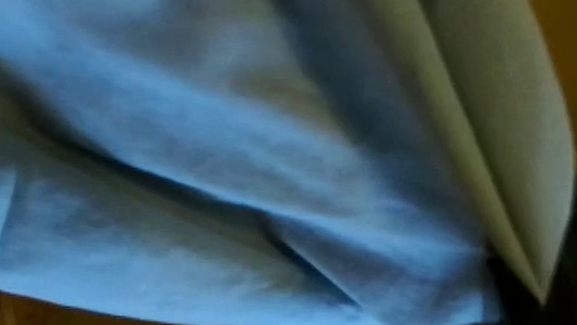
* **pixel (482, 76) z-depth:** 15 centimetres
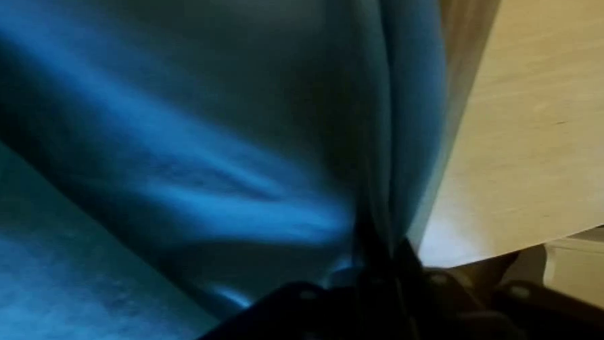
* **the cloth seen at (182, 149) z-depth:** 17 centimetres
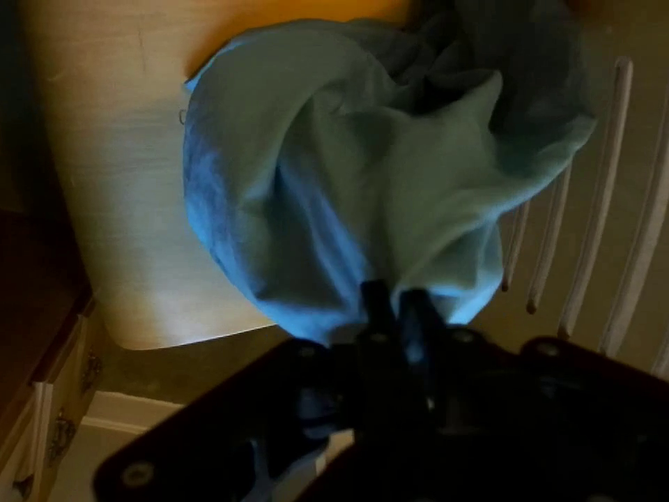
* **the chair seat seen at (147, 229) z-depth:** 54 centimetres
